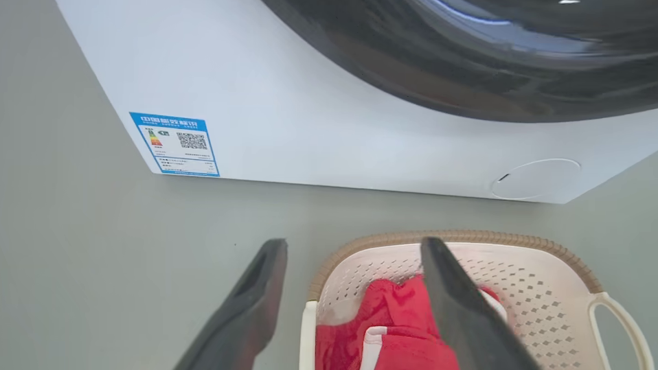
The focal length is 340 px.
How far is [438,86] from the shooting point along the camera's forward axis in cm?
23.4

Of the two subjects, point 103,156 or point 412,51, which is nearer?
point 412,51

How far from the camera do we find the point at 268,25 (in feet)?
0.761

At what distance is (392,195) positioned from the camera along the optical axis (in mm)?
458

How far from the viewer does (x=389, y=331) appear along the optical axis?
31.8 centimetres

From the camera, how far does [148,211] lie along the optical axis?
405 mm

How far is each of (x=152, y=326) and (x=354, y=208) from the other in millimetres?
260

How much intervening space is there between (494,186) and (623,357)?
28.7cm

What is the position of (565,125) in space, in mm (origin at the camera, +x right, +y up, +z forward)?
(238, 60, 315)

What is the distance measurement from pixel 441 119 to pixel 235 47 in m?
0.189

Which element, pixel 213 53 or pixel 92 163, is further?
pixel 92 163

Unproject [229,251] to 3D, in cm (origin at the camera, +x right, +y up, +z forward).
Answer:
(-11.6, -7.8, 39.4)

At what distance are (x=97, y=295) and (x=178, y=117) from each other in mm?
207

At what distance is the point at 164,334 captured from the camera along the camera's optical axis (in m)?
0.343

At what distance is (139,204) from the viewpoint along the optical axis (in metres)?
0.408

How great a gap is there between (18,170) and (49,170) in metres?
0.035

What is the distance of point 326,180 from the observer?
42.2 cm

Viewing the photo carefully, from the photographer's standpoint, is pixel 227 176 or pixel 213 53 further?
pixel 227 176

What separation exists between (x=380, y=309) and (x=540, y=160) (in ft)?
0.841

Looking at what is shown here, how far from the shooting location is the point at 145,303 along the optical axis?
1.169 ft

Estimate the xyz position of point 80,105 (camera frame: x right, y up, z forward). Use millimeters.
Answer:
(-329, 106, 465)
